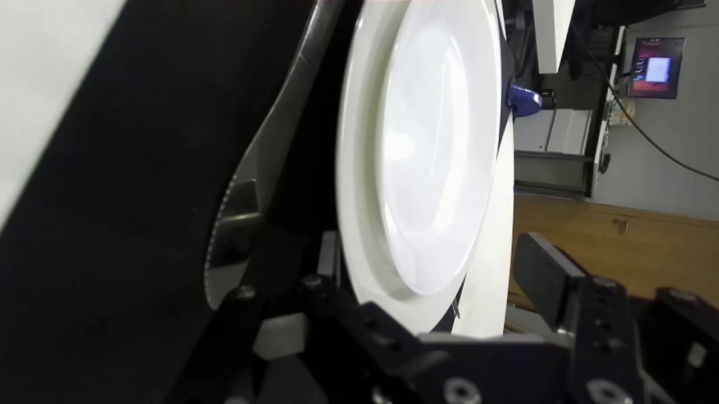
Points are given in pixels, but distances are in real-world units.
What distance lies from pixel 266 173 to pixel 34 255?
7.4cm

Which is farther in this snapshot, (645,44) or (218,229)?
(645,44)

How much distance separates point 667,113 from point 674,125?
0.413 ft

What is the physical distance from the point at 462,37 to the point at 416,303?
0.173 meters

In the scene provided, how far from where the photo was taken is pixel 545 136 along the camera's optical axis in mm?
3257

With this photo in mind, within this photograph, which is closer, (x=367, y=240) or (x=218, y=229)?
(x=218, y=229)

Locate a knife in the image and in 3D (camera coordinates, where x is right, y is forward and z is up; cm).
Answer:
(255, 168), at (-3.7, 14.4, 1.2)

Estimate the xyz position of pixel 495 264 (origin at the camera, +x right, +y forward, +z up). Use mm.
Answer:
(189, 513, -84)

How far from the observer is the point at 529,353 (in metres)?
0.087

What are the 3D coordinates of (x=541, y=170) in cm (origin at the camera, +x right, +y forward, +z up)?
(169.1, 345.9, 28.0)

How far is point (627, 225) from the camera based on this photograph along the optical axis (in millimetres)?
3223

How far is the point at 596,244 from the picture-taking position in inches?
129.72

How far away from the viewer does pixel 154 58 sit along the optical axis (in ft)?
0.359

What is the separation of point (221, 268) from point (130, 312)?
32mm

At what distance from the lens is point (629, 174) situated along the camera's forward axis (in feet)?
10.972

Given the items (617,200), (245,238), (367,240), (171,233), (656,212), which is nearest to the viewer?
(171,233)

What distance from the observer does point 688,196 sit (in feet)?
10.259

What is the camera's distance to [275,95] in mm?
148
